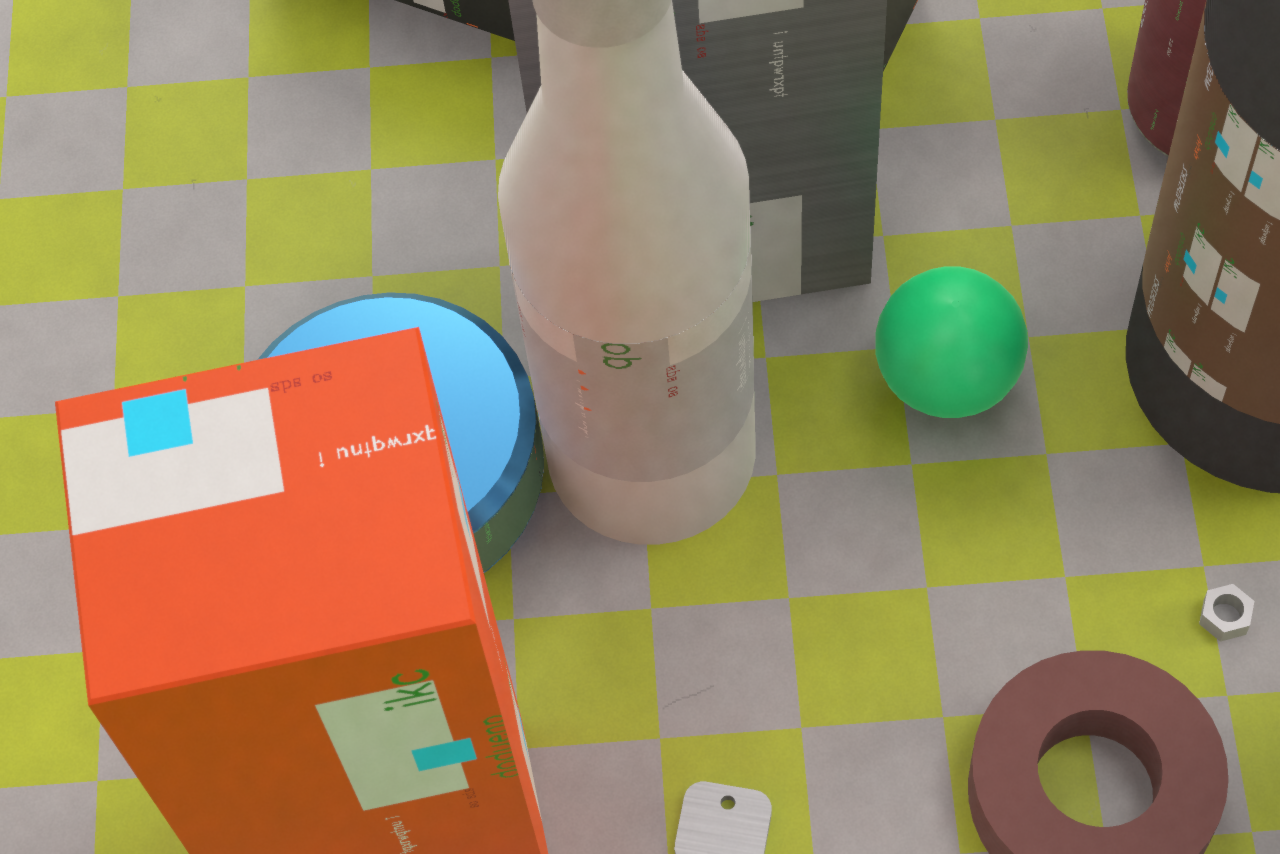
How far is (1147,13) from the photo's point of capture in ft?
2.358

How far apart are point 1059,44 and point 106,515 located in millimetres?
404

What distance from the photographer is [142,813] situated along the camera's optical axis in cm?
67.5

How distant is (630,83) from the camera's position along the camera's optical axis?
0.535 meters

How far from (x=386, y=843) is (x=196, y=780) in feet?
0.220

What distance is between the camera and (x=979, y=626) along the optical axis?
2.256ft

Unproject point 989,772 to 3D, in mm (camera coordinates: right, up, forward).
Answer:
(91, -90, 648)

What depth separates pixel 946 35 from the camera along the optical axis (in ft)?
2.559

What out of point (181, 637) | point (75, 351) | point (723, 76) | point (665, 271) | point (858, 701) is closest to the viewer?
point (181, 637)

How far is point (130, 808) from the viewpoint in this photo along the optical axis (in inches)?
26.61

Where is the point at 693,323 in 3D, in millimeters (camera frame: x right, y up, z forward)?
(13, 25, 603)

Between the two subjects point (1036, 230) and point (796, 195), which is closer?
point (796, 195)

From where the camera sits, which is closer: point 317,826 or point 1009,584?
point 317,826

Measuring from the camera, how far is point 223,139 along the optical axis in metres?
0.776

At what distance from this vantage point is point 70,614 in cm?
70.4

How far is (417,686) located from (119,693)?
0.058 metres

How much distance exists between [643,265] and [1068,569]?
0.602ft
